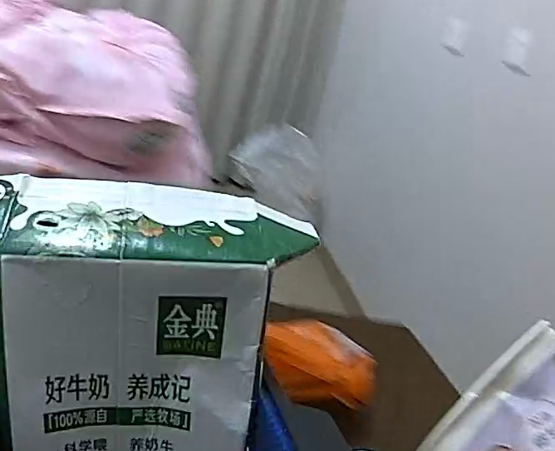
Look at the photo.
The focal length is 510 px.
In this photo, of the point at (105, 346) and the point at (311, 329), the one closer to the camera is the point at (105, 346).
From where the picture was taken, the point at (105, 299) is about 94mm away.
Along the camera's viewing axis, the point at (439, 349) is 1231mm out.
